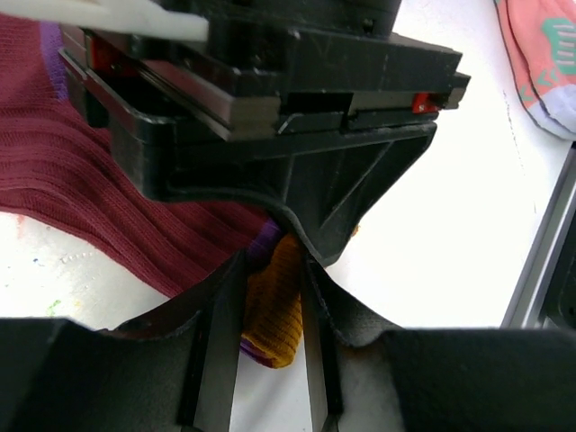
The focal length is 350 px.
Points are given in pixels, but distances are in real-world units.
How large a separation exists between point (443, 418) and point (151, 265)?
0.141 metres

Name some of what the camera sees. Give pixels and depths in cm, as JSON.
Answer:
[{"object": "ribbed magenta leg", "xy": [90, 180], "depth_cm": 14.3}]

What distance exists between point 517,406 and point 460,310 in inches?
8.66

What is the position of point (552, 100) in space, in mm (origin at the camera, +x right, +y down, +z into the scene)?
(212, -94, 278)

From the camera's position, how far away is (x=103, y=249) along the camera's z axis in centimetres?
14.8

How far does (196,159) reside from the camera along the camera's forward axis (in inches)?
2.55

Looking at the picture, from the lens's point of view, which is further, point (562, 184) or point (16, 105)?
point (562, 184)

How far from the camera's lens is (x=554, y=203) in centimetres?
28.4

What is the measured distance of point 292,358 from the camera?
15.0 cm

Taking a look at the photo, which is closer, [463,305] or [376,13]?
[376,13]

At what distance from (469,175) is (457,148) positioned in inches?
0.81

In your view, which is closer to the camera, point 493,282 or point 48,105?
point 48,105

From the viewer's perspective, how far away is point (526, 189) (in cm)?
27.2

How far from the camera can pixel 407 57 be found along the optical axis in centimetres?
7.9

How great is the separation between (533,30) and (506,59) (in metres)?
0.030

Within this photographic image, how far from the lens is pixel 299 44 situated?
5.5 cm

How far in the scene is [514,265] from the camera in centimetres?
25.2

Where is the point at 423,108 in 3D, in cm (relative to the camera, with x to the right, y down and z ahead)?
(4.1, -3.3, 10.6)
